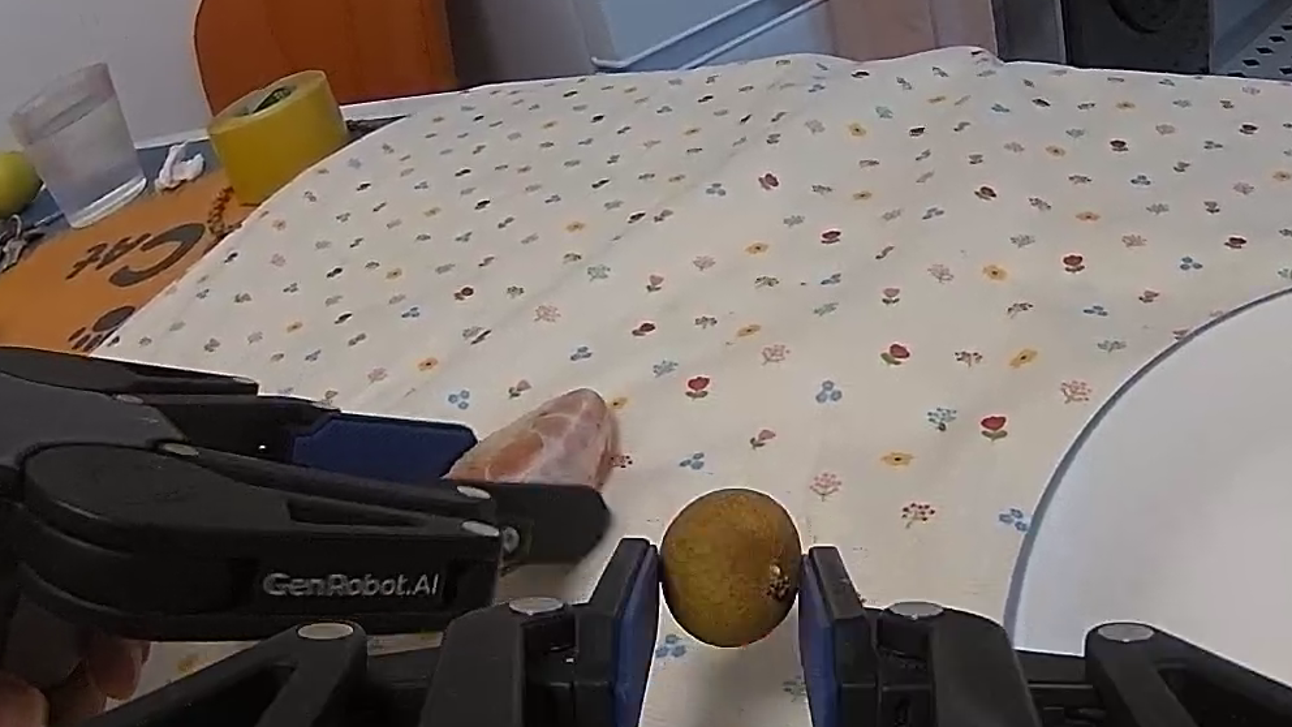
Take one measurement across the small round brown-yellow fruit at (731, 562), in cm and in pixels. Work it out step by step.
Real size ≈ 2.4 cm
Edge pixels: (731, 489), (731, 648)
Size in the image = 648 - 489 = 159 px
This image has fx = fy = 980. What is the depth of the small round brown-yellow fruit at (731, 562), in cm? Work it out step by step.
Depth = focal length × real size / size in the image = 980 × 2.4 / 159 = 14.8 cm
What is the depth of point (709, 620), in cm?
14.1
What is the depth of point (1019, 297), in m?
0.28
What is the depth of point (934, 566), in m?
0.21
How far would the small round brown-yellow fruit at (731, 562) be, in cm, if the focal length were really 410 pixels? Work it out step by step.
Depth = focal length × real size / size in the image = 410 × 2.4 / 159 = 6.2 cm
